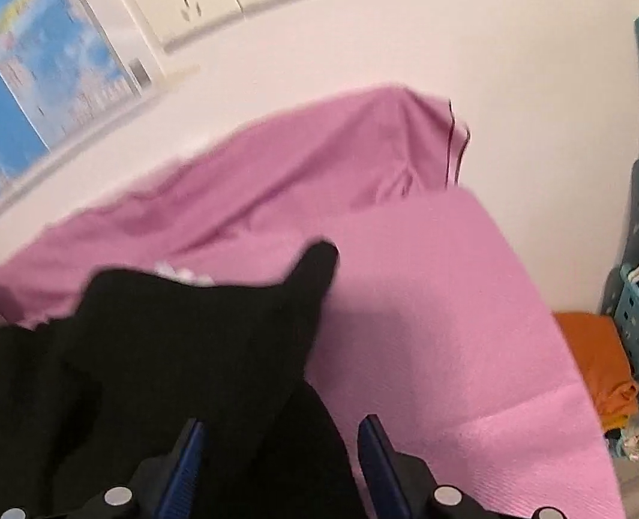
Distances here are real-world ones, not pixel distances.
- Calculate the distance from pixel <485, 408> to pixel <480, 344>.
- 39 millimetres
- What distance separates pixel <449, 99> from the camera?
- 373 millimetres
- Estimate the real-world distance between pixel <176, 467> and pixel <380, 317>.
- 163 millimetres
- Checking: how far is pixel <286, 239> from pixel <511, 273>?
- 178 millimetres
